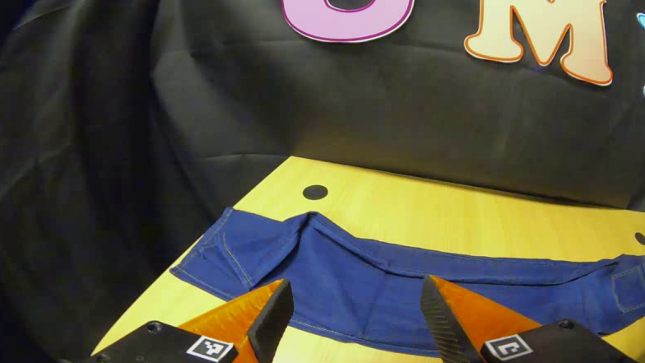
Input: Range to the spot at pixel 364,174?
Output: Roughly 61.8 centimetres.
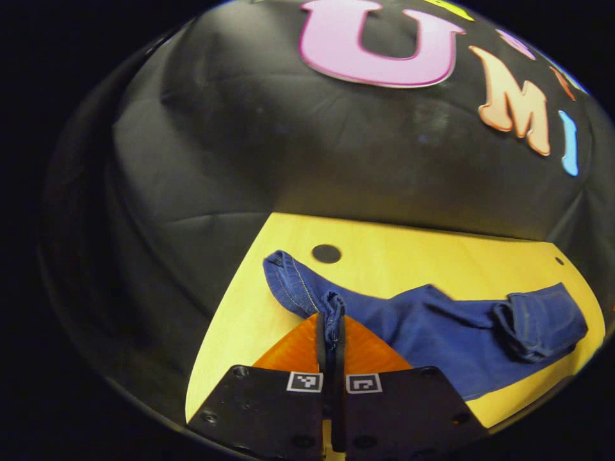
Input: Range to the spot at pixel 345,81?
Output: Roughly 25.3 centimetres.
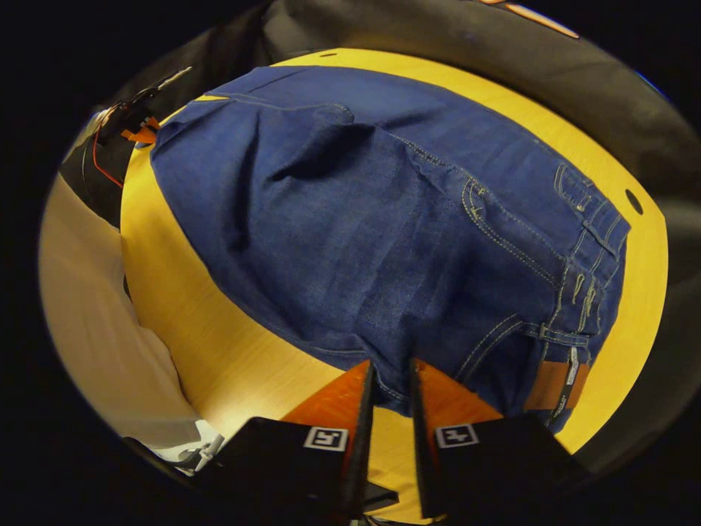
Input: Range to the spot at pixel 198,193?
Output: Roughly 19.8 centimetres.
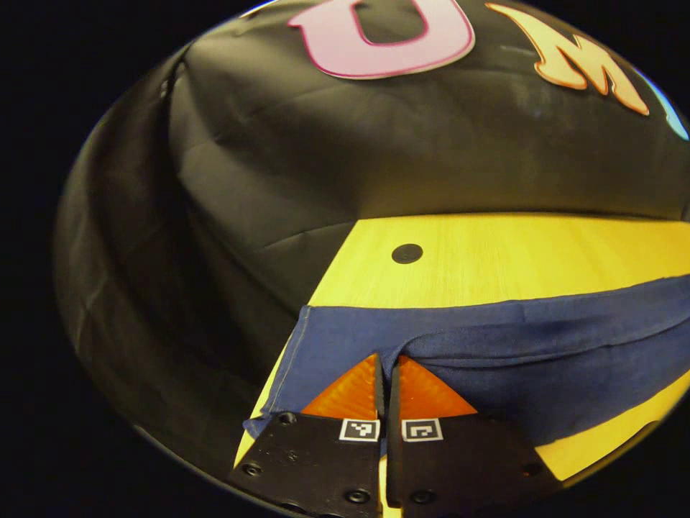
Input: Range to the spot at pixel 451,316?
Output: Roughly 22.7 centimetres.
